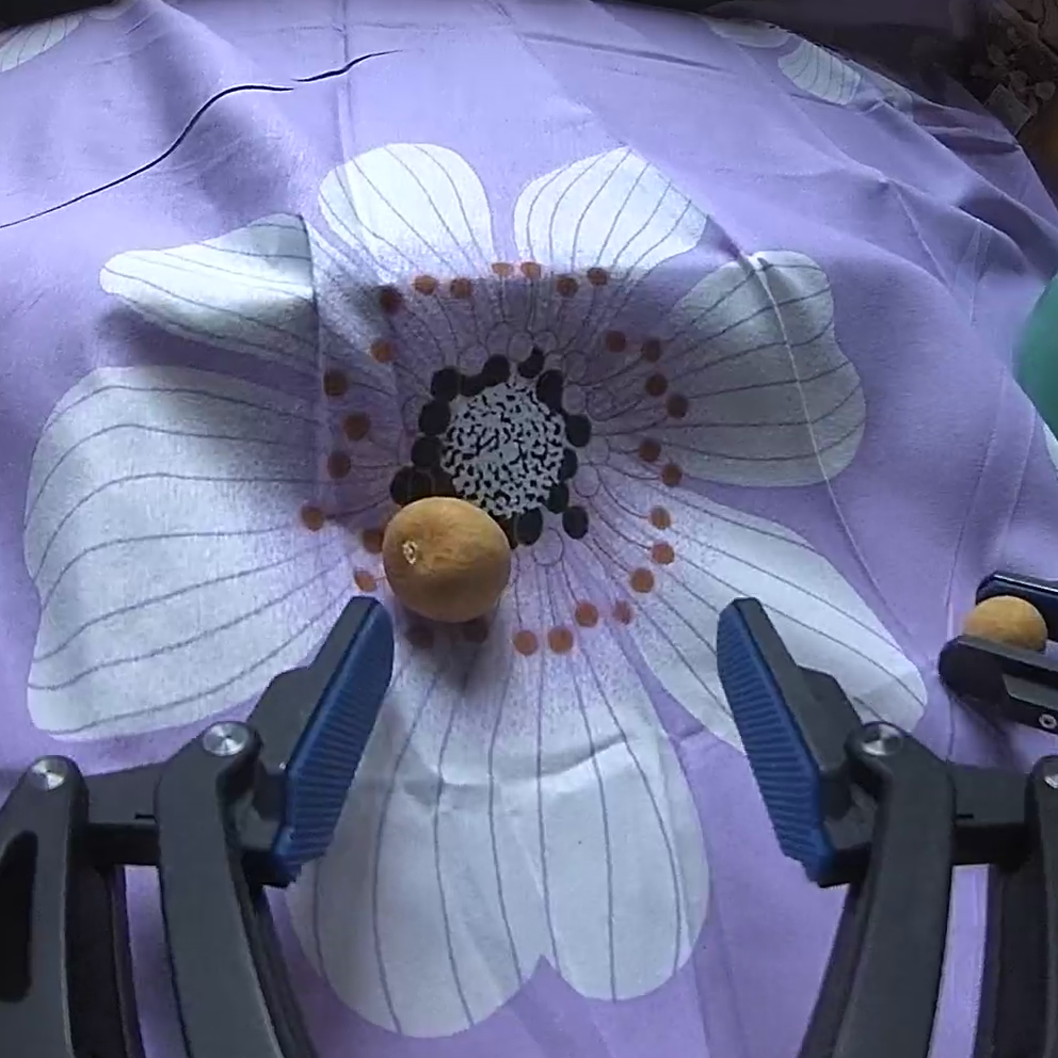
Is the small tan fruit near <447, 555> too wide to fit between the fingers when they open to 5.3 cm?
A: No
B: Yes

A

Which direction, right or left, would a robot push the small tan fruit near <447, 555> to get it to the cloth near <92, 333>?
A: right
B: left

B

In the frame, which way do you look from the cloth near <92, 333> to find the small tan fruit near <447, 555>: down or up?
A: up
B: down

B

